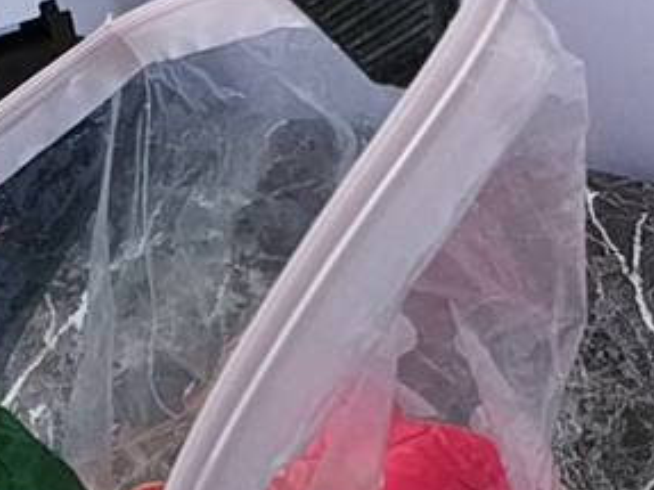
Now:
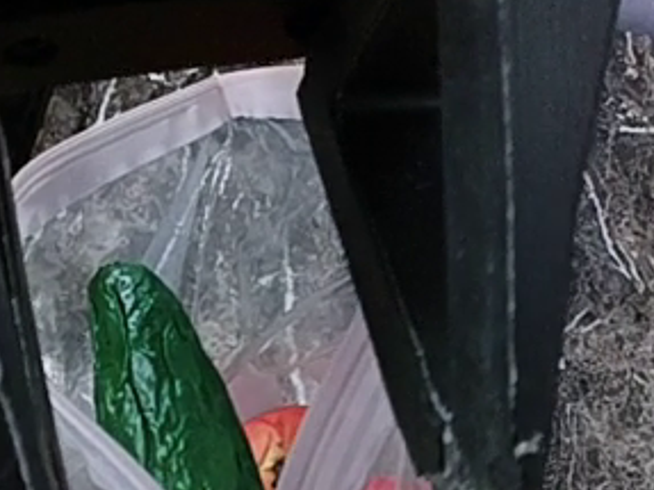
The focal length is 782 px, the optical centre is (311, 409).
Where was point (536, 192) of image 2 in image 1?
moved
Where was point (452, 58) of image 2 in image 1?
moved
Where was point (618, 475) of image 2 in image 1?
out of view
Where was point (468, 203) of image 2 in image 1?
moved
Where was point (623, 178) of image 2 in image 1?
out of view
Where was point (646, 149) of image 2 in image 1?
out of view
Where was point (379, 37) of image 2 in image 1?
moved
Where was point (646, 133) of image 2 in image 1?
out of view
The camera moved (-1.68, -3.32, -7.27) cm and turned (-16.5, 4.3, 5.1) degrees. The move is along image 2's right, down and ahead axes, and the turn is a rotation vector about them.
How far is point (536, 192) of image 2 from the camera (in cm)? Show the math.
Match in image 1: it moved, so can't triangulate
Depth ≈ 6.2 cm
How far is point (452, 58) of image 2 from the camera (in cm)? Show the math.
Match in image 1: it moved, so can't triangulate
Depth ≈ 6.2 cm
